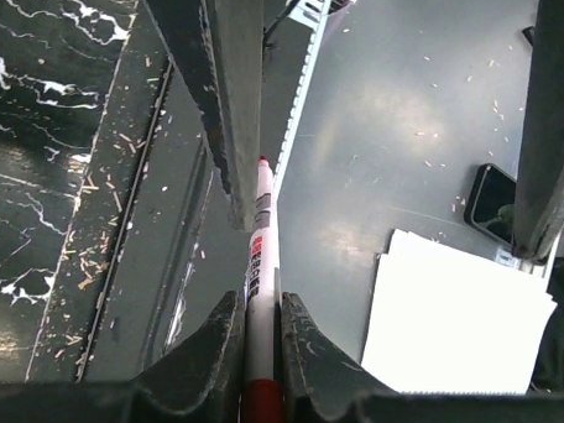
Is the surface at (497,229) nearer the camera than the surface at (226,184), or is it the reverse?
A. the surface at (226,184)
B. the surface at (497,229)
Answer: A. the surface at (226,184)
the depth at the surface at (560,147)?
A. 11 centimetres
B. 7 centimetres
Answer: A. 11 centimetres
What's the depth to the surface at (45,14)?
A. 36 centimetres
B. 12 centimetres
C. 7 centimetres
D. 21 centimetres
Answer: A. 36 centimetres
